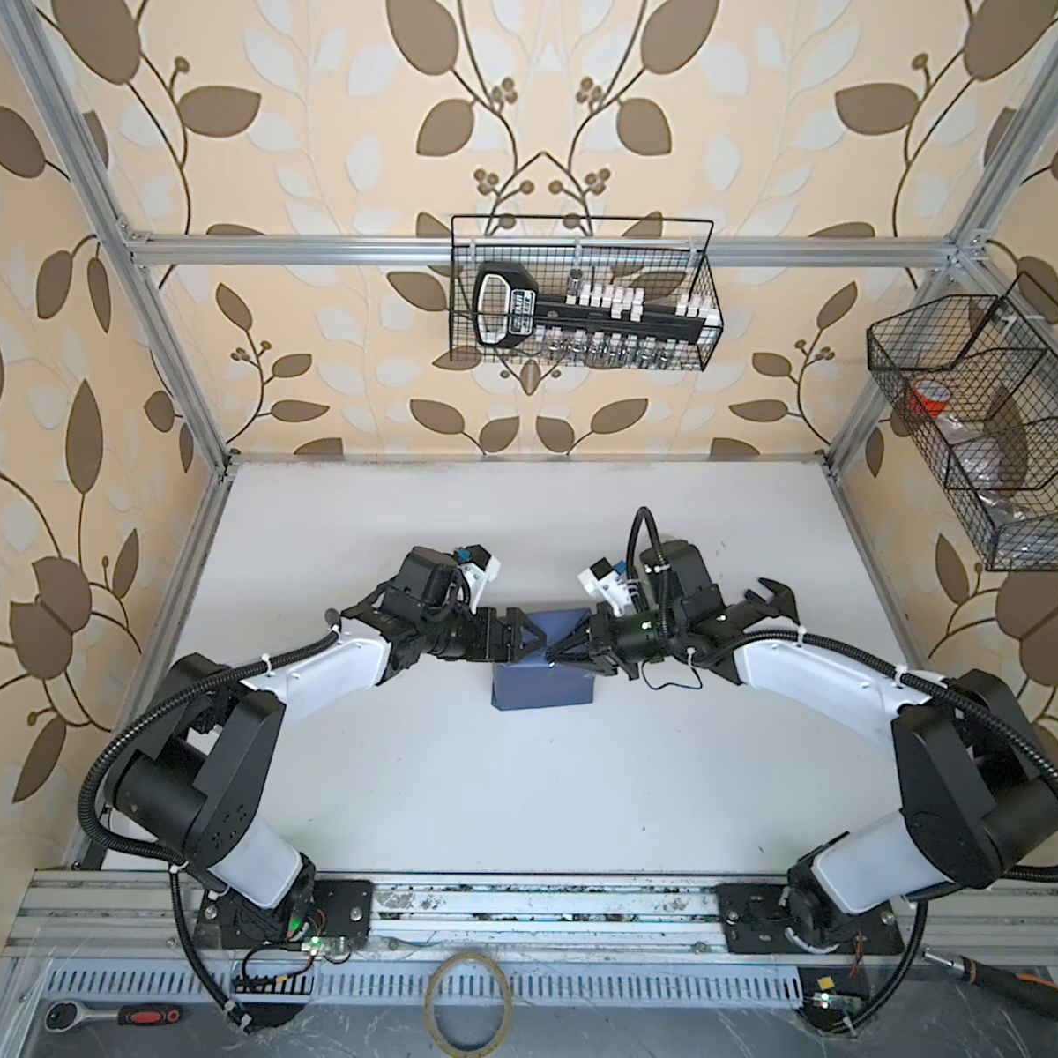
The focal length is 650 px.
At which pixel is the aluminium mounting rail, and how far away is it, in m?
(1003, 919), 0.761 m
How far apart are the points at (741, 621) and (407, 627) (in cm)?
34.0
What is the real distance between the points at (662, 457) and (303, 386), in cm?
68.1
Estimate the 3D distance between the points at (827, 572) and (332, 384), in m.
0.893
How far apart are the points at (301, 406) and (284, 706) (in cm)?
80.0
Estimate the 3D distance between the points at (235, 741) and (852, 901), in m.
0.582
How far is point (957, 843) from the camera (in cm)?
45.1
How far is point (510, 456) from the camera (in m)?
1.261
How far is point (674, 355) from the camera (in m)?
0.889
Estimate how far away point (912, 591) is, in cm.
107.0
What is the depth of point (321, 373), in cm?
111.5
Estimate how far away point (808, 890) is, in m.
0.662
